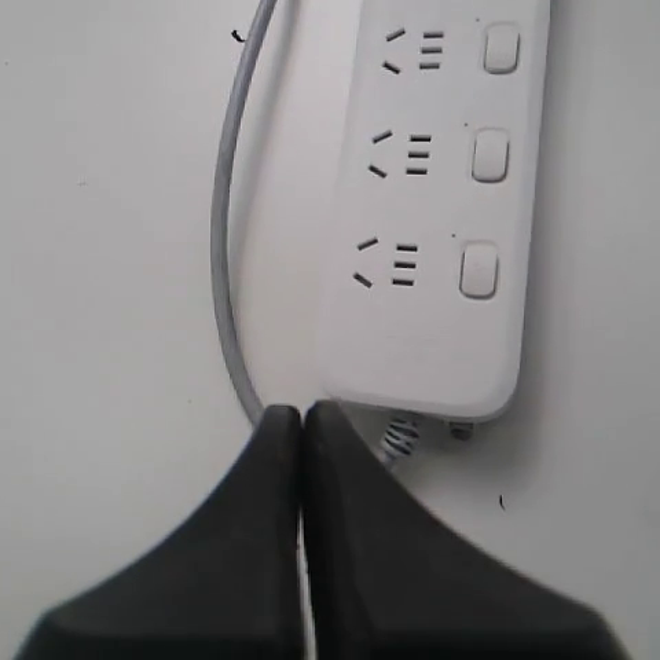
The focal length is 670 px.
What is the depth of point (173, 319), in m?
0.29
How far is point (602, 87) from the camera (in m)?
0.26
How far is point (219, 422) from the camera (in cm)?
27.1
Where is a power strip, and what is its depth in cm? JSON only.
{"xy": [421, 333], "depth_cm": 22.8}
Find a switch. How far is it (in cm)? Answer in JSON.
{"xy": [479, 282], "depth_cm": 22.7}
